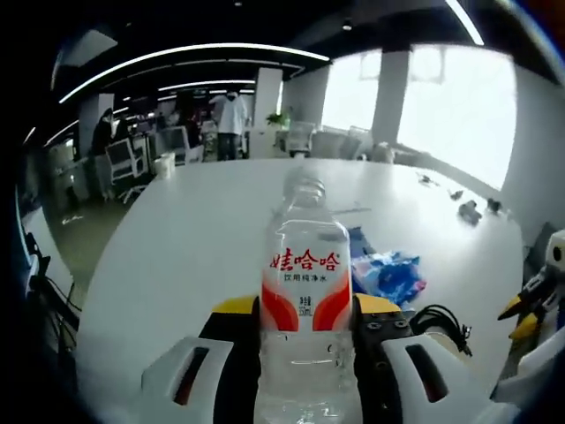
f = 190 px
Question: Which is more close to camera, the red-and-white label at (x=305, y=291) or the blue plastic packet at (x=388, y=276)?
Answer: The red-and-white label.

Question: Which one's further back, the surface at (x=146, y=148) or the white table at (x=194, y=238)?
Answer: The surface at (x=146, y=148).

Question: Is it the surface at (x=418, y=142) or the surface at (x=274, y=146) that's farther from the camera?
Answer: The surface at (x=274, y=146).

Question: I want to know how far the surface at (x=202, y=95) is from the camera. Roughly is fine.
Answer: ~2.3 m.

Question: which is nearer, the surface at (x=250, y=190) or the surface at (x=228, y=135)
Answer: The surface at (x=250, y=190).

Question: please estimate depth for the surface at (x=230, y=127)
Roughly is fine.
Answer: ~2.3 m.

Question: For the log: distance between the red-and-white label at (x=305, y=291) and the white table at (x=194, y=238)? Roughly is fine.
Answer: ~0.3 m.

